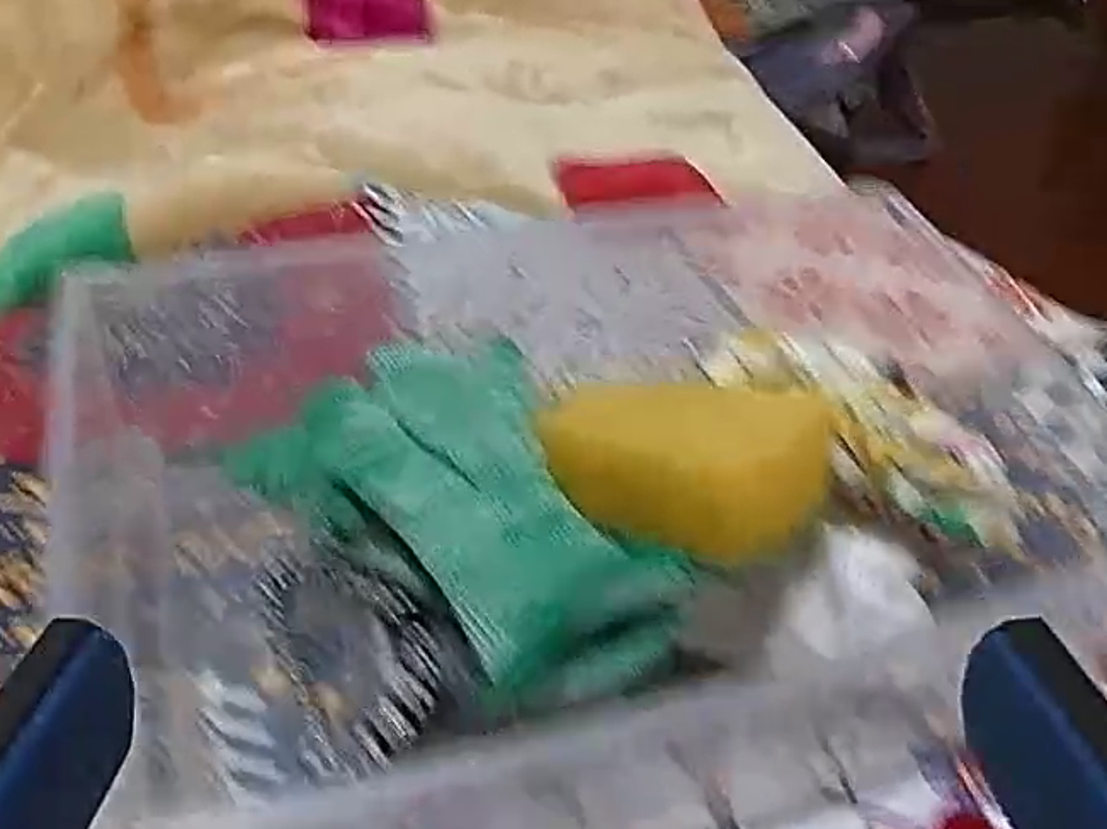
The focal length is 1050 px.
Provide the 3D position vector of the yellow sponge in the camera's frame, axes x right, y down, z forward, in inches.
Answer:
(1.1, 1.1, 8.6)
